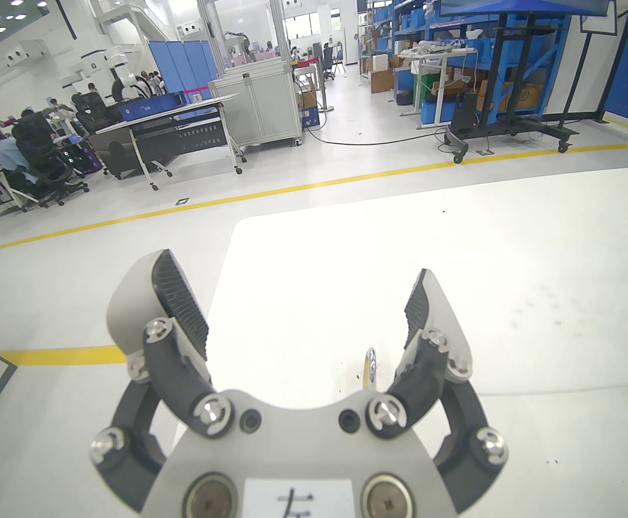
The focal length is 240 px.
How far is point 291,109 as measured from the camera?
9.382 feet

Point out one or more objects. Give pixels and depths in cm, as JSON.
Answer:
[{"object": "lock", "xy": [370, 366], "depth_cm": 26.5}]

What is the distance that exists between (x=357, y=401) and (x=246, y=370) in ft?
0.840

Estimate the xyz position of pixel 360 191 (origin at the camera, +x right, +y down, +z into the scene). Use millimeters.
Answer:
(466, -579, 1998)

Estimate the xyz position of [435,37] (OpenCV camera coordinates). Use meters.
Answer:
(1.840, -3.145, 3.079)

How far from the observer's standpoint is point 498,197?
440 millimetres

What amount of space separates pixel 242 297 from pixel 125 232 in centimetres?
237.4

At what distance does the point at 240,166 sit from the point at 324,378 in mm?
3029

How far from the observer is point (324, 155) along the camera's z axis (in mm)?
2670

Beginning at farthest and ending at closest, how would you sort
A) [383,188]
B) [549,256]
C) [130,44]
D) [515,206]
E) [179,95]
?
[130,44] → [179,95] → [383,188] → [515,206] → [549,256]

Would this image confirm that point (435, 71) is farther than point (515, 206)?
Yes

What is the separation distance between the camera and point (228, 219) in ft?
6.517

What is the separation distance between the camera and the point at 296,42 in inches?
210.25

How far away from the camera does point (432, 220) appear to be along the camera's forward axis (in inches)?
16.59

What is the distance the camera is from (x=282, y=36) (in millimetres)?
2432

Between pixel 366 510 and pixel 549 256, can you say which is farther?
pixel 549 256

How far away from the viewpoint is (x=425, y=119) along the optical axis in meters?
2.815

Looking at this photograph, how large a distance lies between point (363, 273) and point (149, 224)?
93.98 inches
